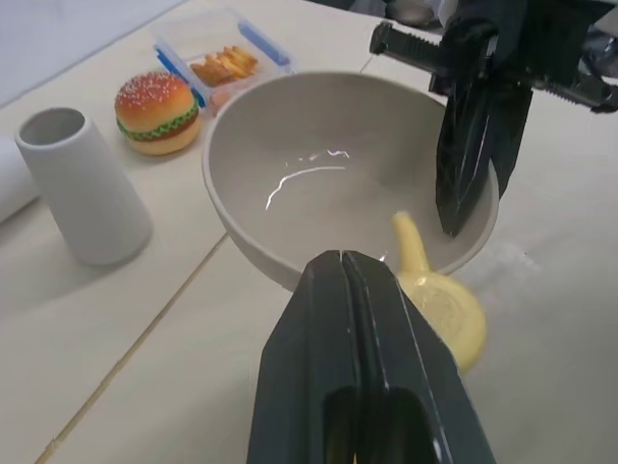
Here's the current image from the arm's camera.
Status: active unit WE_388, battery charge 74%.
Question: Tell me by how much the burger toy at <157, 108> is farther from the camera than the spot at pixel <278, 336>.
Answer: The burger toy at <157, 108> sits 0.327m further back.

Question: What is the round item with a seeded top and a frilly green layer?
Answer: A toy burger

Question: Between the burger toy at <157, 108> and the spot at pixel <232, 161>, what's the distance?
Answer: roughly 0.258m

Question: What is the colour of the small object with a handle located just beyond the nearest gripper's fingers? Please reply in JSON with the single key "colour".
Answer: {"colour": "yellow"}

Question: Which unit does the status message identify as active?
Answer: The status message identifies WE_388 as the active unit.

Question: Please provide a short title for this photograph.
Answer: Robot Grippers at a Tabletop

